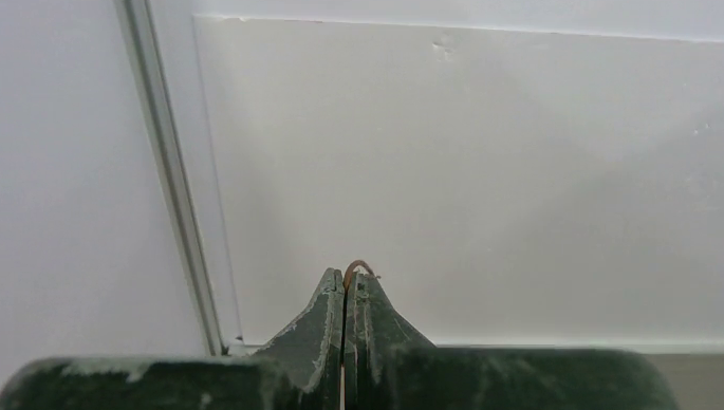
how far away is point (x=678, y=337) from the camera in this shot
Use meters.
0.914 meters.
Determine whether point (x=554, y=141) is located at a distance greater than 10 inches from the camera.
Yes.
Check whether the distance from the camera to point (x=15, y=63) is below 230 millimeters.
No.
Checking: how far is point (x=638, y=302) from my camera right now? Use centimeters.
85.3 centimeters.
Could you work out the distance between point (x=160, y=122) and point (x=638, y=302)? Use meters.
0.879 meters.
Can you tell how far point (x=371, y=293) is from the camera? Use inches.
4.6 inches.
